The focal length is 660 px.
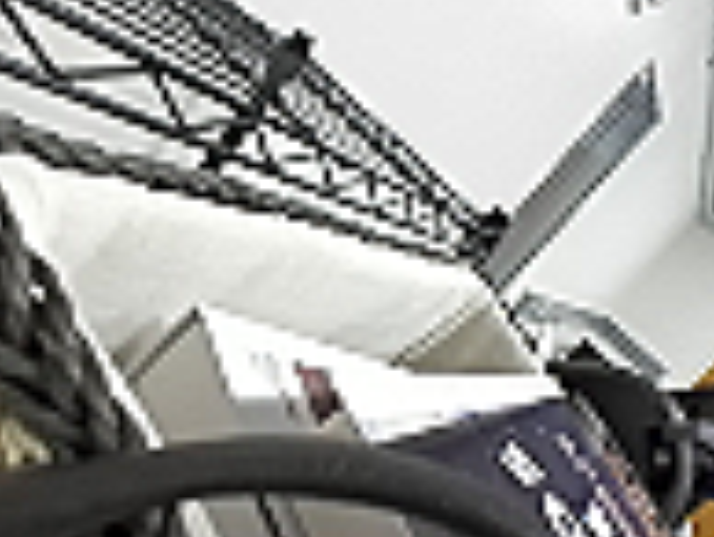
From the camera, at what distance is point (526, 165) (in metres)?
1.58

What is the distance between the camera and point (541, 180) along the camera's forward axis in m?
1.73

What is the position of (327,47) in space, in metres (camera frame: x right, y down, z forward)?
(-0.035, -0.286, 0.882)

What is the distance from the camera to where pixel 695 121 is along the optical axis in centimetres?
234.4

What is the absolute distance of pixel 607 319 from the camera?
3861mm

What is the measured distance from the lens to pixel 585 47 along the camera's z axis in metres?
1.35

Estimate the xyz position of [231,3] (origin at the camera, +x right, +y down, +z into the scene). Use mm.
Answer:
(-128, -276, 722)

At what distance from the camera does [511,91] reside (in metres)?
1.28

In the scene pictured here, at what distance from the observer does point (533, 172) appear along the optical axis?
1.66 metres

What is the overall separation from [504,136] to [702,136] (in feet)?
5.39

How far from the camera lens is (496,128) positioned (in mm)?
1349

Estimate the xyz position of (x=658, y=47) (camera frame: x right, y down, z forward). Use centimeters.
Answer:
(75.4, -55.3, 160.9)

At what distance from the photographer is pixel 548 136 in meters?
1.55

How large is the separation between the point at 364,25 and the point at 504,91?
17.81 inches

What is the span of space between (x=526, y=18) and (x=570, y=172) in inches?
31.76
